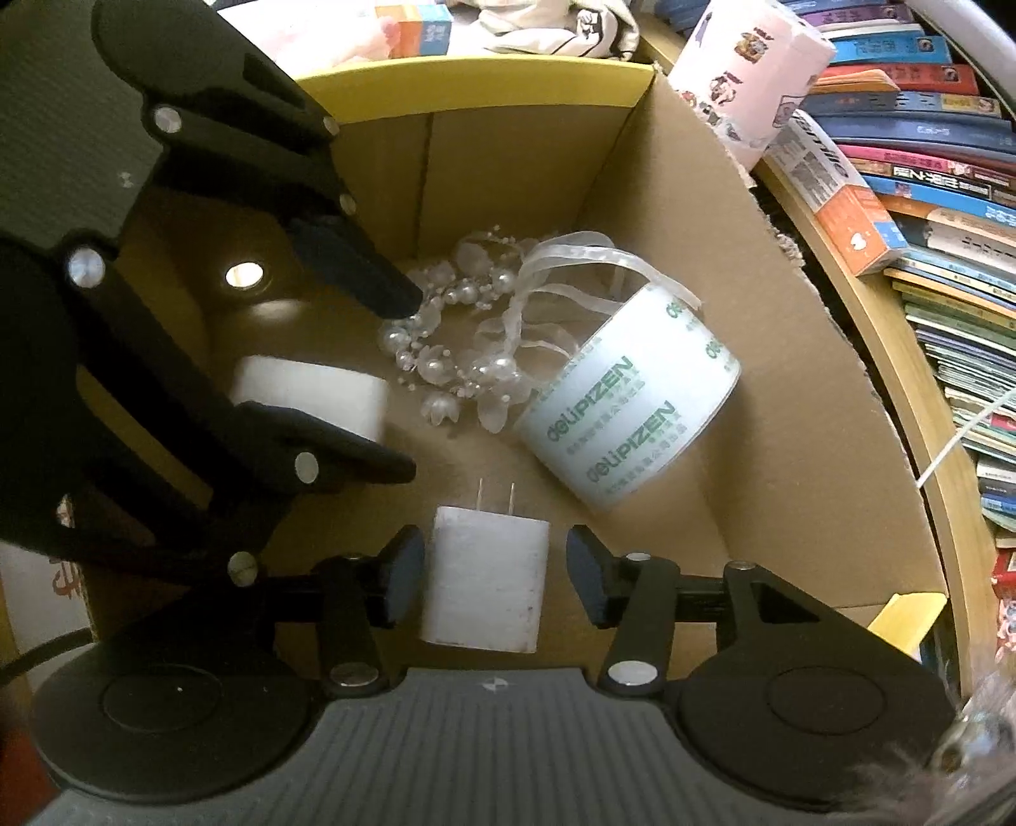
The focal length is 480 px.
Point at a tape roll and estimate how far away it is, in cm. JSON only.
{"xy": [629, 407], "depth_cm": 13.9}
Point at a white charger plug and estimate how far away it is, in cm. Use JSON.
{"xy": [486, 579], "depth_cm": 13.3}
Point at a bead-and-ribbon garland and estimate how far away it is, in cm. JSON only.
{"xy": [468, 360], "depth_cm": 20.1}
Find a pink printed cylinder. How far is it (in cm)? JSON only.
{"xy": [750, 70], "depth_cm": 18.4}
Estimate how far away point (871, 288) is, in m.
0.26
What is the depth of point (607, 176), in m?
0.20
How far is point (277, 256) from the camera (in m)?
0.19
